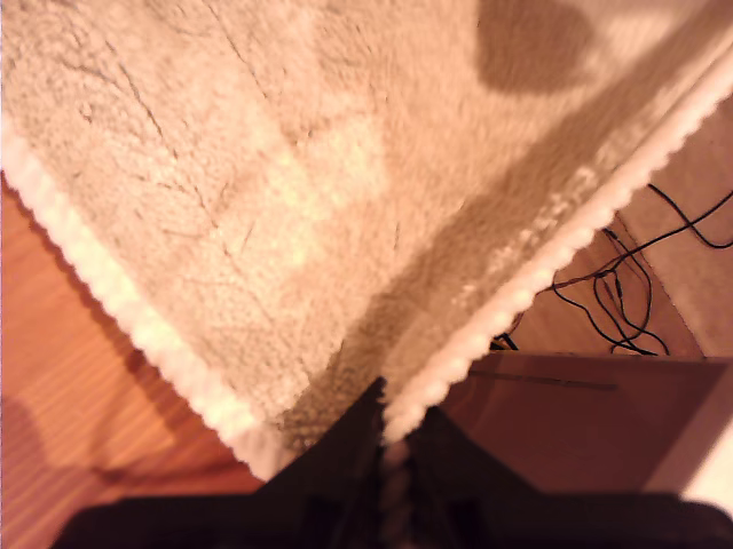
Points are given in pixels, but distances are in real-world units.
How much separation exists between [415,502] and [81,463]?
0.108 m

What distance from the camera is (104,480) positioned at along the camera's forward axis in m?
0.157

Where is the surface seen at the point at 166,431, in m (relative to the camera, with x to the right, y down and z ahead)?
(-0.067, 0.046, 0.163)

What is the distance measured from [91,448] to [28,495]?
0.79 inches

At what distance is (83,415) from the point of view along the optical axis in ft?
0.506

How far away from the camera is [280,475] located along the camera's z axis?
86 mm

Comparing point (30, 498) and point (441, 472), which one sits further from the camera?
point (30, 498)

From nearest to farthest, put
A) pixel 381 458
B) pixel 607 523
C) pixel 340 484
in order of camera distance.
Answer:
pixel 607 523
pixel 340 484
pixel 381 458

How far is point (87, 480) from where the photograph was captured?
0.155 metres

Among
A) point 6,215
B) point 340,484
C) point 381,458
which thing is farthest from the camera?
point 6,215

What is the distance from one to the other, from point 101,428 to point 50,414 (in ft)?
0.046

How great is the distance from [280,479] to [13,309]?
0.362 ft

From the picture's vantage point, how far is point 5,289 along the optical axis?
146 mm

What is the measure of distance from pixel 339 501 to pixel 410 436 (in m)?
0.030

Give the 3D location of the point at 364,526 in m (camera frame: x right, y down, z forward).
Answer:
(-0.003, 0.044, 0.093)

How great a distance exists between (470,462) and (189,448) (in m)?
0.111

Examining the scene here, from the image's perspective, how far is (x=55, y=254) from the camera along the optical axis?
0.151m

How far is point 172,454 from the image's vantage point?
164 mm

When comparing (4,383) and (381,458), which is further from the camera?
(4,383)

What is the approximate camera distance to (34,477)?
150mm

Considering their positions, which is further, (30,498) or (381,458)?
(30,498)

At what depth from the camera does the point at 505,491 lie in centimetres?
7.8

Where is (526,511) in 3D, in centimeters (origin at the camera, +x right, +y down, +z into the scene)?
(1.6, 2.4, 5.5)
